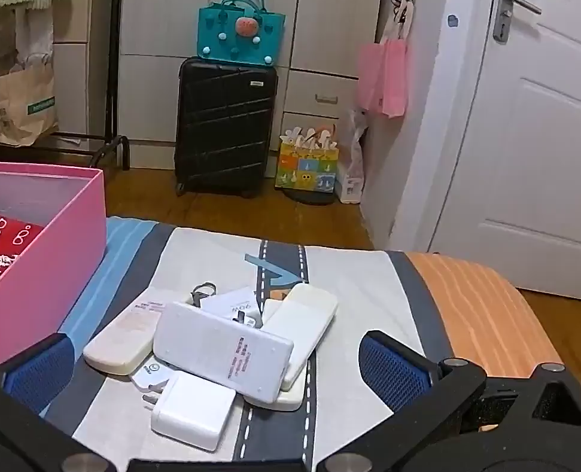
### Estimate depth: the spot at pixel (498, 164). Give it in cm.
~131.9 cm

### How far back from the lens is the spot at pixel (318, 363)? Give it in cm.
~42.3 cm

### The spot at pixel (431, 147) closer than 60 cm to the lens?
no

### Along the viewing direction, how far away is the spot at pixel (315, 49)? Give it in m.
~1.729 m

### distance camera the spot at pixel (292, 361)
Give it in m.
~0.382 m

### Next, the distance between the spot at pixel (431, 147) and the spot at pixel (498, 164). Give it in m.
~0.238 m

